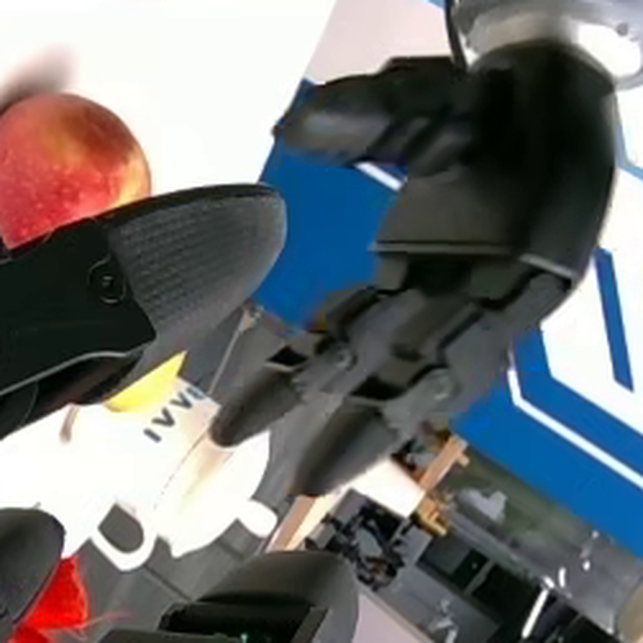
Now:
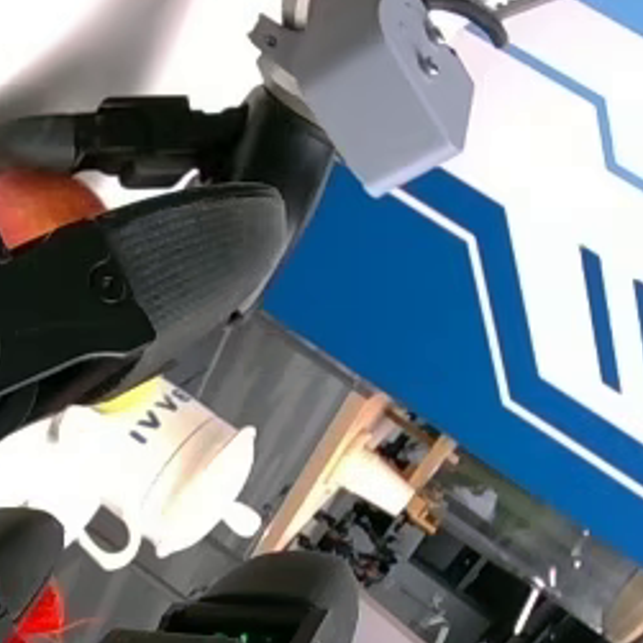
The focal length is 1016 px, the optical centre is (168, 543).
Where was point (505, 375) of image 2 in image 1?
[517, 374]
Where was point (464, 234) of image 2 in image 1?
hidden
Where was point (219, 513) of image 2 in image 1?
[234, 512]
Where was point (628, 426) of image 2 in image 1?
[641, 424]
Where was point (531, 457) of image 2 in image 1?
[543, 457]
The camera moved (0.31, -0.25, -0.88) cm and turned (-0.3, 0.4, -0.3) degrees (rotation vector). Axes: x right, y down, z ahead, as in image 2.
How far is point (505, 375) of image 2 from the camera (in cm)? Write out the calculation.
Same point in image 1: (517, 374)
Lens distortion: small
Corrected for the turn = (517, 374) rotated by (0.3, -0.4, 0.3) degrees = (510, 371)
Shift in x = 510 − 505 = 5 px, too small to triangulate
Depth ≈ 117.9 cm
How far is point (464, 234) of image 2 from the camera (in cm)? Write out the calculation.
Same point in image 1: hidden, so can't triangulate
Depth ≈ 112.7 cm
